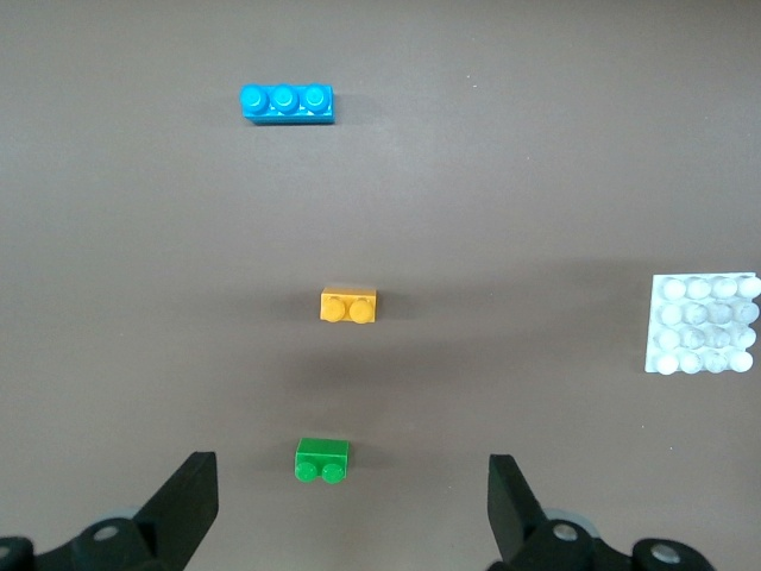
What 3D move, in the hand's own frame, puts the fingertips on the blue three-stud brick at pixel (281, 104) (millimeters)? Reply in plain English.
Answer:
That's 97 mm left, 227 mm up and 333 mm forward.
How far is the green two-stud brick at pixel (321, 457) from where the fingertips are (millimeters)? Reply in plain English.
Answer:
That's about 430 mm.
how much to nudge the hand left or right for the yellow block
In millimeters, please. Reply in plain English.
Answer:
It's 41 mm left.
What's the range from the camera to the yellow block (millimeters)? Reply in plain English.
Answer:
519 mm.
